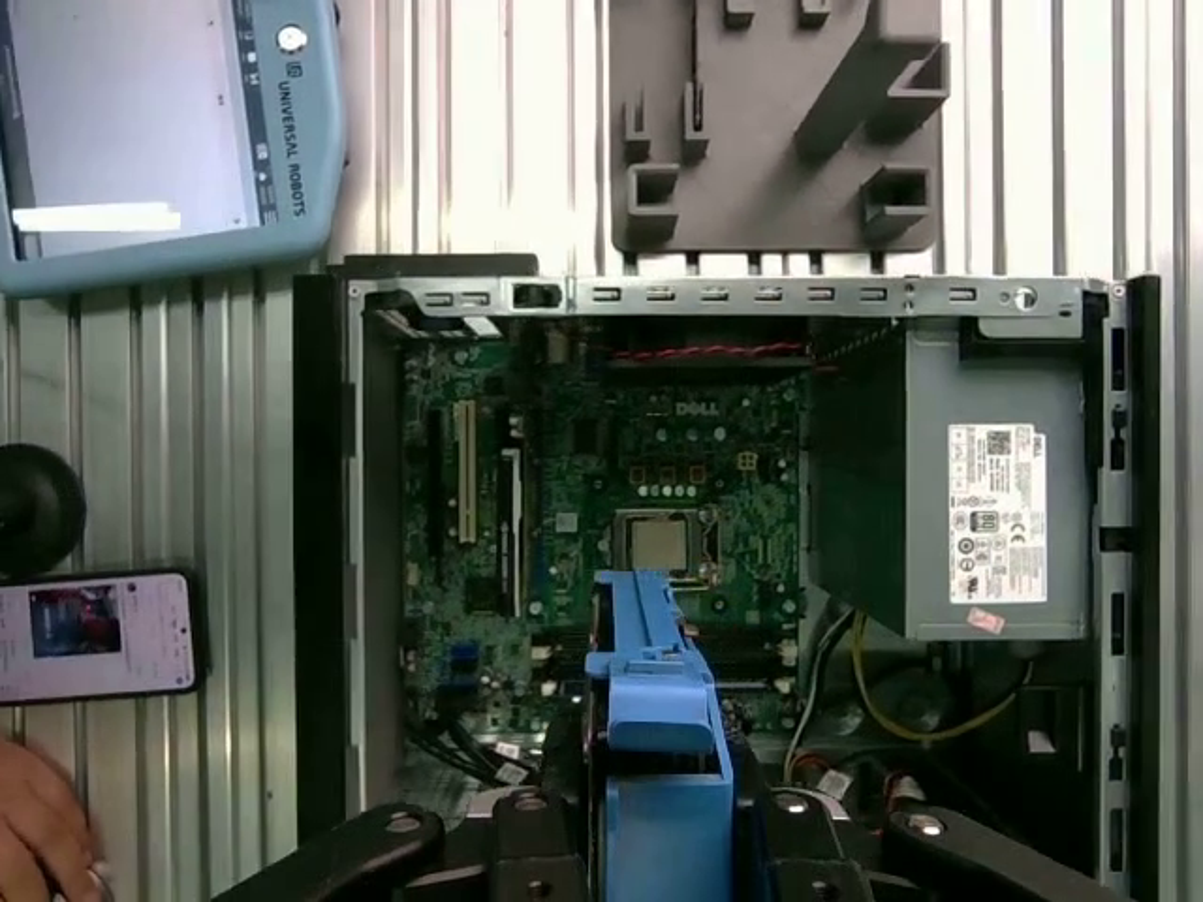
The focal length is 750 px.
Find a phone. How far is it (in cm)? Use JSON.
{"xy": [102, 634], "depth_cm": 46.2}
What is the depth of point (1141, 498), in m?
0.310
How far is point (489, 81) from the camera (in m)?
0.472
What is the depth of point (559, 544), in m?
0.460
